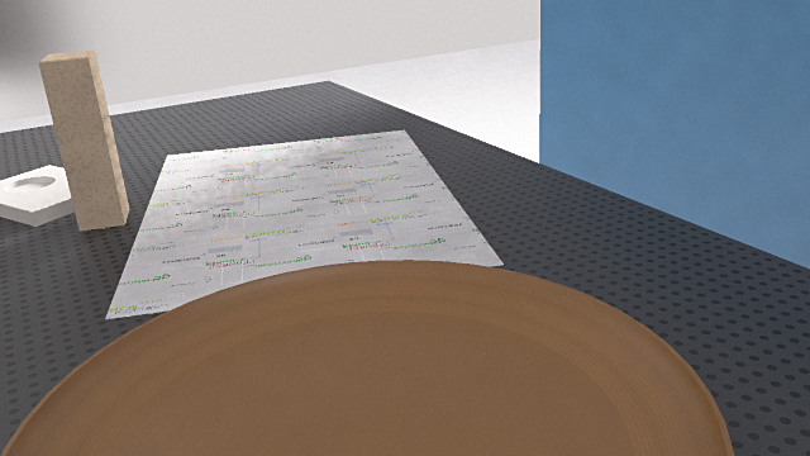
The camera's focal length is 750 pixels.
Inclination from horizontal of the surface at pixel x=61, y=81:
90°
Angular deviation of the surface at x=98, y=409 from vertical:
67°
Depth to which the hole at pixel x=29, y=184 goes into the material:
0.5 cm
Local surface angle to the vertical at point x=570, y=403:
90°
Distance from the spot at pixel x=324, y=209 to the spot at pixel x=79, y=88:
17.0 cm
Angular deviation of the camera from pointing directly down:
67°
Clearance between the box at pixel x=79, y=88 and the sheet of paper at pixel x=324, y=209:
1.0 cm
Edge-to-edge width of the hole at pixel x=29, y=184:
3.6 cm
